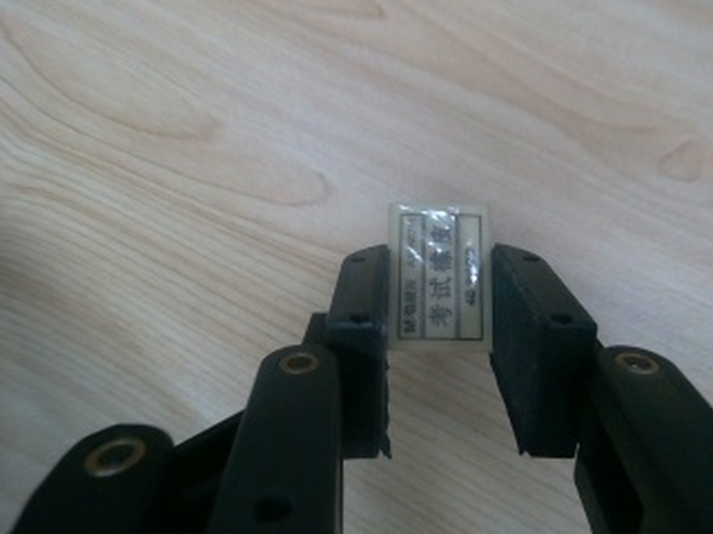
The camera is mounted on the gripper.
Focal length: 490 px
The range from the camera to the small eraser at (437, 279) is 4 inches.
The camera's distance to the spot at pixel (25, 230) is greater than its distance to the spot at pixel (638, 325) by 1 inch.
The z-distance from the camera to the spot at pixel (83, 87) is 6 inches.
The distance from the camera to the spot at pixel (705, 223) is 5 inches.
